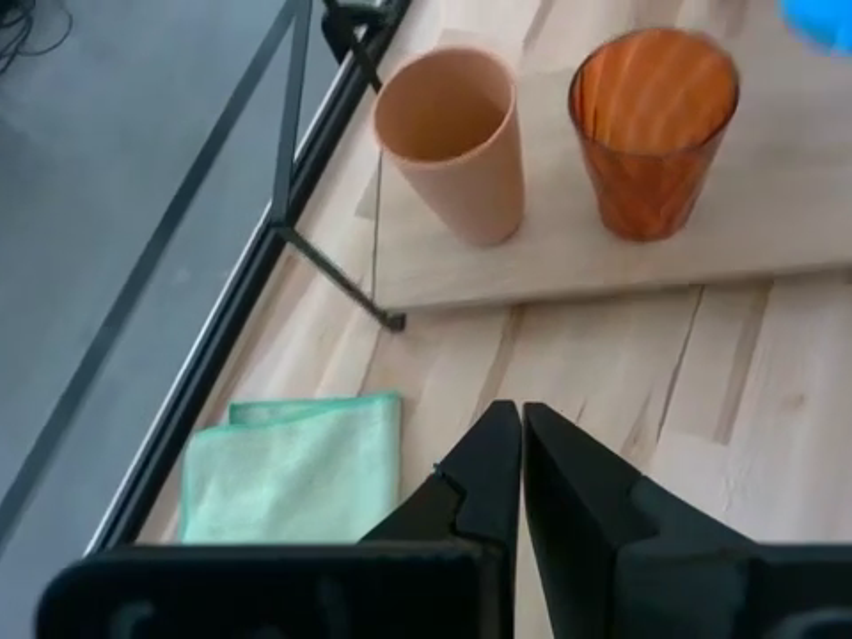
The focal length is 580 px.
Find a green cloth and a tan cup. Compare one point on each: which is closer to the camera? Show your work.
Green cloth: pixel (290, 471), depth ~ 44.3 cm
Tan cup: pixel (448, 130), depth ~ 37.9 cm
Comparison: 37.9 < 44.3
Closer: tan cup
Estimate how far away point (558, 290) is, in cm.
40.3
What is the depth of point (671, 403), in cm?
40.2
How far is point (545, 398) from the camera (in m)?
0.42
